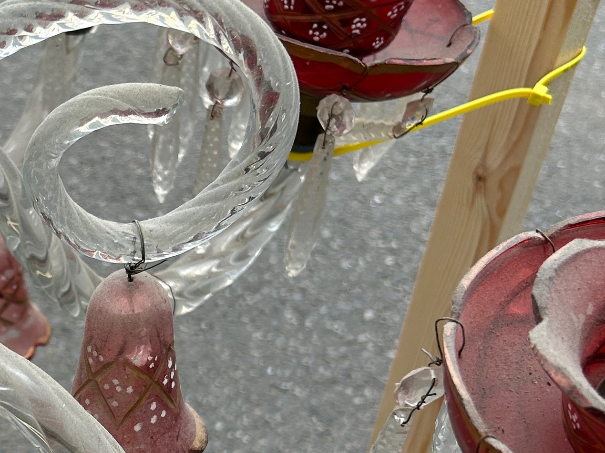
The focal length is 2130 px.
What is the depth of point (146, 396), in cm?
74.1
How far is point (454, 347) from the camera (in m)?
0.63
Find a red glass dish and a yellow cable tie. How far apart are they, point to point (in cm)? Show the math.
Red glass dish: at (344, 71), depth ≈ 78.5 cm
Yellow cable tie: at (472, 104), depth ≈ 93.0 cm
Gap across the image ≈ 7.9 cm
Depth gap = 93.0 − 78.5 = 14.5 cm
Straight-line distance = √(gap across the image² + depth gap²) = √(7.9² + 14.5²) = 16.5 cm
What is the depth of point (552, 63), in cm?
93.3
